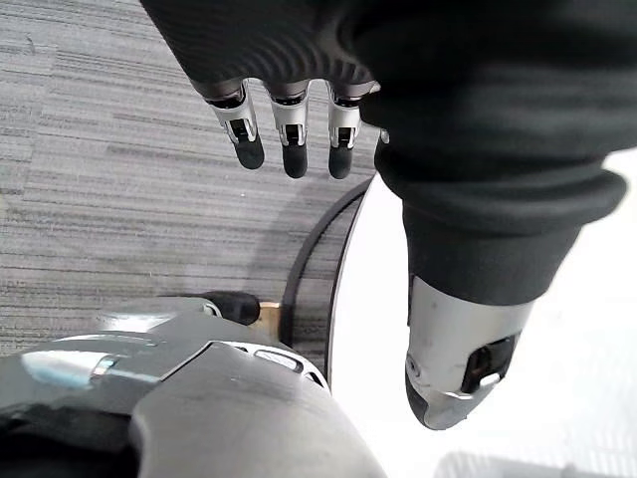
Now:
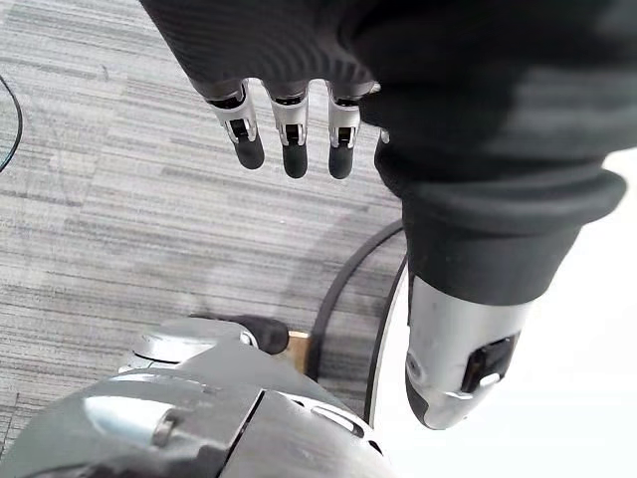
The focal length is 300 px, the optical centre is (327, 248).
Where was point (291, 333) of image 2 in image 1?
[261, 304]
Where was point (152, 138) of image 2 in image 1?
[91, 115]
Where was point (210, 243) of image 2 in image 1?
[168, 222]
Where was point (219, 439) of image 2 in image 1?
[152, 374]
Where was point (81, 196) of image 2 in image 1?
[20, 183]
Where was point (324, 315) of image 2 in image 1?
[293, 283]
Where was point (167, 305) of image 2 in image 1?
[130, 289]
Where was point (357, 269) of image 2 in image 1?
[322, 236]
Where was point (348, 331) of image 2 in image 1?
[318, 296]
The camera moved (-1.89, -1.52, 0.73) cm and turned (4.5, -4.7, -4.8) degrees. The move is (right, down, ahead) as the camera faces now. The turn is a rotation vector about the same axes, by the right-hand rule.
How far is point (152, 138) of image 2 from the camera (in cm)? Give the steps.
In image 1: (91, 115)
Lens distortion: small
With the camera's turn undone = (91, 115) rotated by (-4.5, 4.7, 4.8) degrees = (145, 132)
Parallax in x = 145 - 152 = -7 px, too small to triangulate
Depth by eye ≈ 57.1 cm
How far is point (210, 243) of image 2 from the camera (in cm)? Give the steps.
In image 1: (168, 222)
Lens distortion: small
With the camera's turn undone = (168, 222) rotated by (-4.5, 4.7, 4.8) degrees = (201, 235)
Parallax in x = 201 - 210 = -9 px, too small to triangulate
Depth by eye ≈ 55.0 cm
